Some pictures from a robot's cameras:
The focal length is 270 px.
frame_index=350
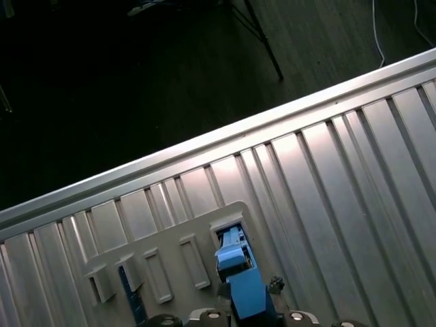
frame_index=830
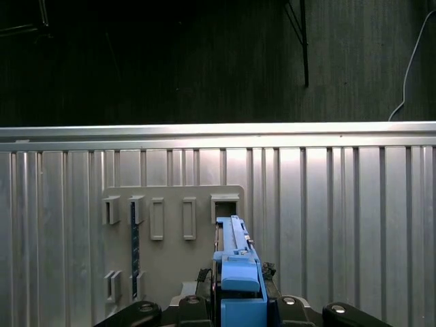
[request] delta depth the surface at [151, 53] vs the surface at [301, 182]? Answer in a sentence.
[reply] The surface at [151, 53] sits 31.5 inches further back.
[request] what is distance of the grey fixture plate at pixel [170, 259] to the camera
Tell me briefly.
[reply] Roughly 15.4 inches.
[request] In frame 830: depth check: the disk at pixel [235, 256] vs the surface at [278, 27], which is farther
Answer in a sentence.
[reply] The surface at [278, 27] lies farther out.
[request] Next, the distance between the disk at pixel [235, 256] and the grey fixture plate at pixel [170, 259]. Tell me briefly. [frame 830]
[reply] Looks like 10.8 inches.
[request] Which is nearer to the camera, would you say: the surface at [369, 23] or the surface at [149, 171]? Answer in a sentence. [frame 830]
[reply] That would be the surface at [149, 171].
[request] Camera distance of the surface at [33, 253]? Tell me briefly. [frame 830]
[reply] Roughly 15.9 inches from the viewpoint.
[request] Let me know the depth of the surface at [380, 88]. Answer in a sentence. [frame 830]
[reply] It's 46.8 inches away.
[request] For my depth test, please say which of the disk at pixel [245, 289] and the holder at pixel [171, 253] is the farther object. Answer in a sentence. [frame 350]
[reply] I think the holder.
